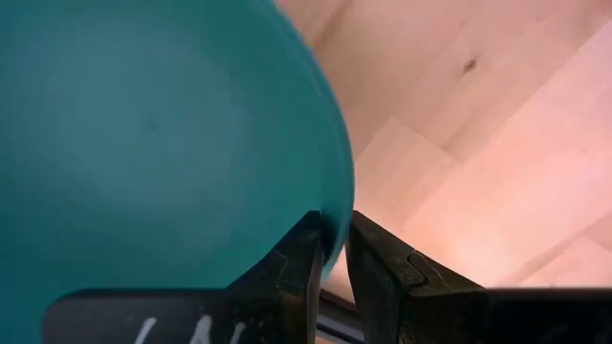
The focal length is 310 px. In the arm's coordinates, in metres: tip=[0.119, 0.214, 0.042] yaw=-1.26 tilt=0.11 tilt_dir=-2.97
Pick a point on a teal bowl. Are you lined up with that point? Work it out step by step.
Teal bowl: pixel (175, 148)
Going straight down, the gripper lands at: (337, 228)
Gap right in the picture ≈ -0.072 m
Gap up in the picture ≈ 0.014 m
Picture right, in the arm's axes = (cos(yaw), sin(yaw)) = (cos(-1.26), sin(-1.26)) = (0.306, -0.952)
Picture up, in the arm's axes = (-sin(yaw), cos(yaw)) = (0.952, 0.306)
Move = gap right · picture right + gap up · picture up = -0.072 · (0.306, -0.952) + 0.014 · (0.952, 0.306) = (-0.009, 0.073) m
Target = tip + move = (0.119, 0.214) + (-0.009, 0.073) = (0.110, 0.287) m
Distance to move = √((-0.009)² + 0.073²) = 0.074 m
Lined up (within 0.02 m)? 0.074 ≥ 0.02, so no
